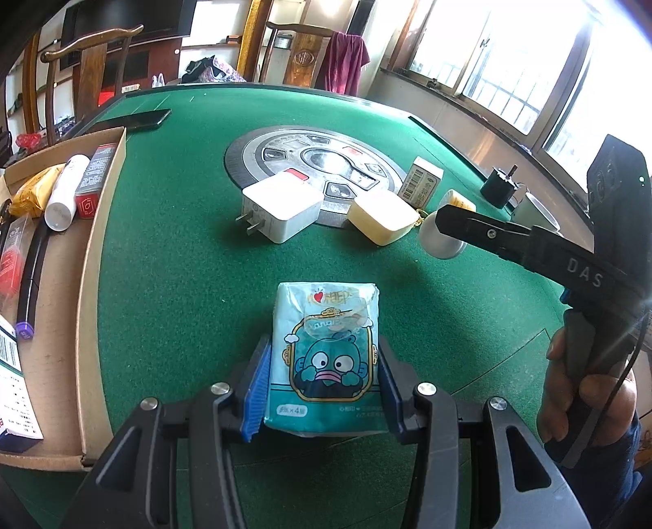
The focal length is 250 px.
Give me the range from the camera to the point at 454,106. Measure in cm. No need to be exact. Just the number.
108

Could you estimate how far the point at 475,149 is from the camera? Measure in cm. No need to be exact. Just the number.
104

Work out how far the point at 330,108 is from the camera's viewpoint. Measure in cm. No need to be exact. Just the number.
44

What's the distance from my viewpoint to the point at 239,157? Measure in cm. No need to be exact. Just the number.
23

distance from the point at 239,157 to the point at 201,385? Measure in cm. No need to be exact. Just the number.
22

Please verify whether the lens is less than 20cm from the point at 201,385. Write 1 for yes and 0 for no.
1

